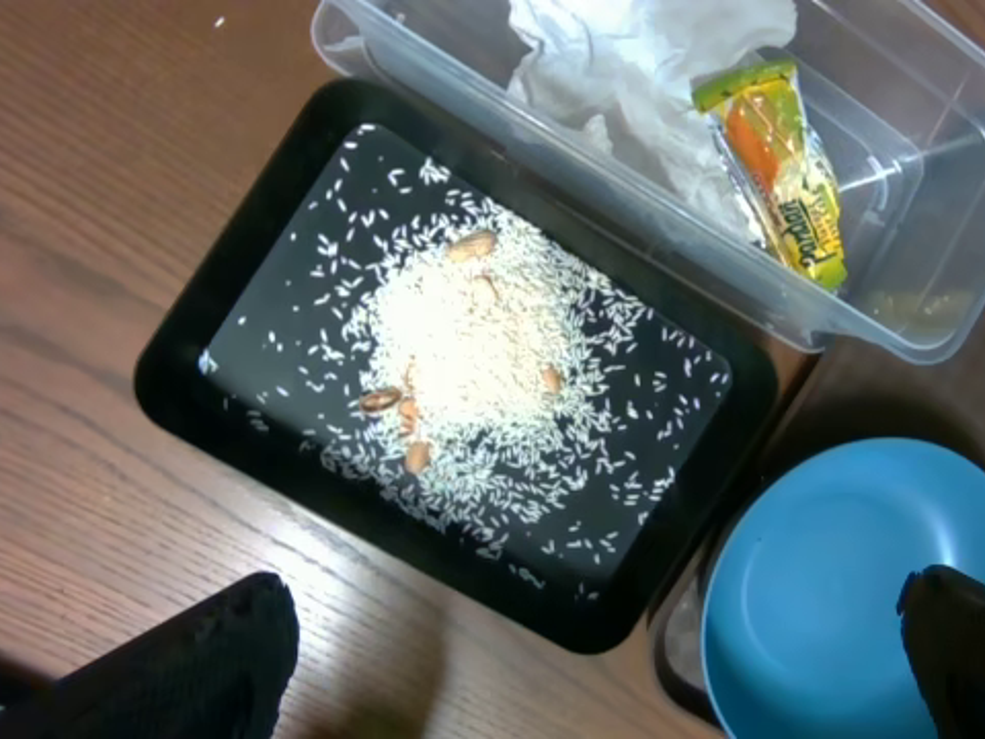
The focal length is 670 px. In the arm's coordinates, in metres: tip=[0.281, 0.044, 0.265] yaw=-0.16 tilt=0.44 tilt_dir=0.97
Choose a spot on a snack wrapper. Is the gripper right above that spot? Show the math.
Snack wrapper: at (750, 101)
Going straight down, the gripper lands at: (491, 404)
Gap right in the picture ≈ 0.123 m
Gap up in the picture ≈ 0.155 m
Picture right, in the arm's axes = (cos(yaw), sin(yaw)) = (cos(-0.16), sin(-0.16)) = (0.987, -0.159)
Picture up, in the arm's axes = (-sin(yaw), cos(yaw)) = (0.159, 0.987)
Move = gap right * picture right + gap up * picture up = 0.123 * (0.987, -0.159) + 0.155 * (0.159, 0.987) = (0.146, 0.133) m
Goal = tip + move = (0.281, 0.044) + (0.146, 0.133) = (0.427, 0.177) m
Length of the move = sqrt(0.146^2 + 0.133^2) = 0.197 m
Lined up (within 0.02 m)? 0.197 >= 0.02, so no
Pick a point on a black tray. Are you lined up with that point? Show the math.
Black tray: at (200, 411)
Going straight down, the gripper lands at: (491, 404)
Gap right in the picture ≈ -0.146 m
Gap up in the picture ≈ -0.002 m
Picture right, in the arm's axes = (cos(yaw), sin(yaw)) = (cos(-0.16), sin(-0.16)) = (0.987, -0.159)
Picture up, in the arm's axes = (-sin(yaw), cos(yaw)) = (0.159, 0.987)
Move = gap right * picture right + gap up * picture up = -0.146 * (0.987, -0.159) + (-0.002) * (0.159, 0.987) = (-0.144, 0.021) m
Goal = tip + move = (0.281, 0.044) + (-0.144, 0.021) = (0.137, 0.065) m
Length of the move = sqrt((-0.144)^2 + 0.021^2) = 0.146 m
Lined up (within 0.02 m)? 0.146 >= 0.02, so no
